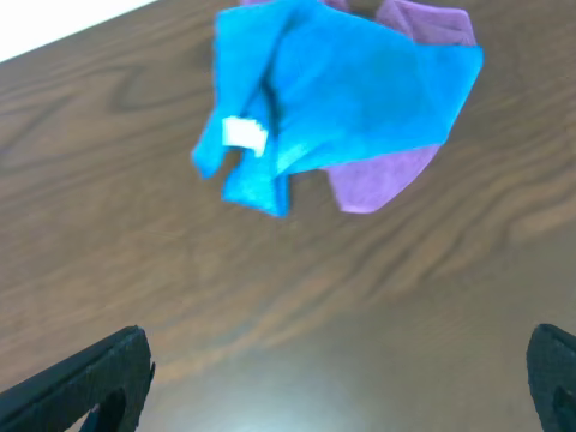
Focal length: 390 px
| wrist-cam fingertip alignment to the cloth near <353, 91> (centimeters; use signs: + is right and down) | (1.4, -3.3) |
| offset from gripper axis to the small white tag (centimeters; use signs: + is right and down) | (-6.5, -0.4) |
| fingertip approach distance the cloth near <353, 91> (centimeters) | 23.3 |
